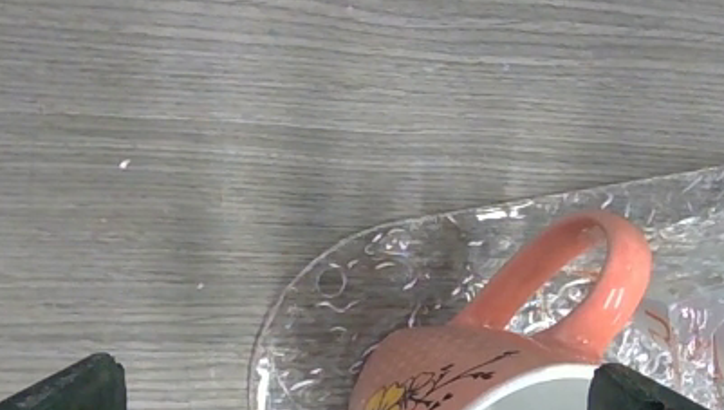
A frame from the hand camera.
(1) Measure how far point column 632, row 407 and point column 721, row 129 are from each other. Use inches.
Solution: roughly 8.4 in
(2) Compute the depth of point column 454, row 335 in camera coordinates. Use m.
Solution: That's 0.216 m.
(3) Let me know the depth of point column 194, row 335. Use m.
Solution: Estimated at 0.257 m.
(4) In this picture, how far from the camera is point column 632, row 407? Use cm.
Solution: About 12.1 cm from the camera.
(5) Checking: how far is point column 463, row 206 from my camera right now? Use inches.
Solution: About 10.9 in from the camera.
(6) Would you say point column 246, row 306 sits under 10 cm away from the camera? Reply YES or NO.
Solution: NO
